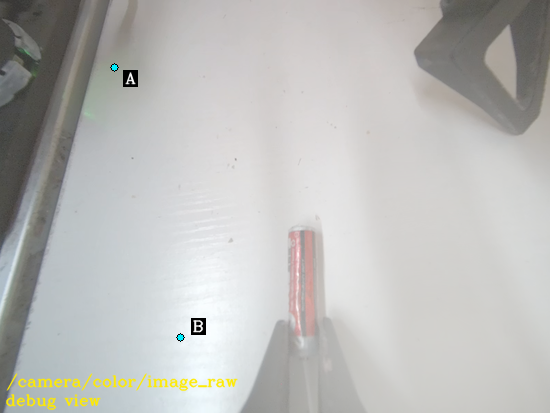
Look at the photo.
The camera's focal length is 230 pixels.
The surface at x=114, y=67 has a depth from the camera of 7 inches.
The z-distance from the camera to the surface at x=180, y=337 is 4 inches.
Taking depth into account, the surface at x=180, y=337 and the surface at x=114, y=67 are 7 inches apart.
